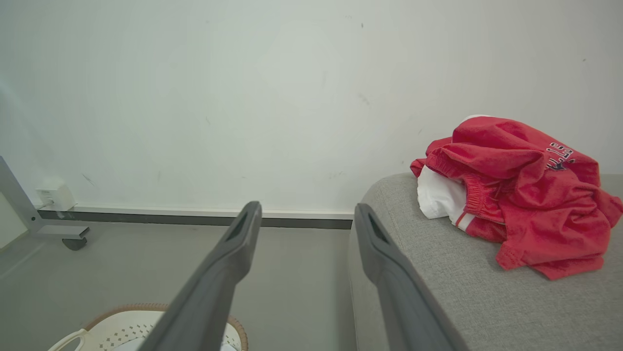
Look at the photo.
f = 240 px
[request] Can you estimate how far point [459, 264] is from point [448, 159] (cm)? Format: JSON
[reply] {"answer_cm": 13.6}
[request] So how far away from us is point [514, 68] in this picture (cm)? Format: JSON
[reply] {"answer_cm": 54.9}
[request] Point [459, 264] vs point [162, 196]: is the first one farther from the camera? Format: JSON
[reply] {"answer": false}
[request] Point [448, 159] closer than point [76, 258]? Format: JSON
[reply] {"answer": true}
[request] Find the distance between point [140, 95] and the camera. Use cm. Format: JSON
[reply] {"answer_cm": 63.9}
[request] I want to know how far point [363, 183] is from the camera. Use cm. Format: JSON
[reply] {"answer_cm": 74.4}
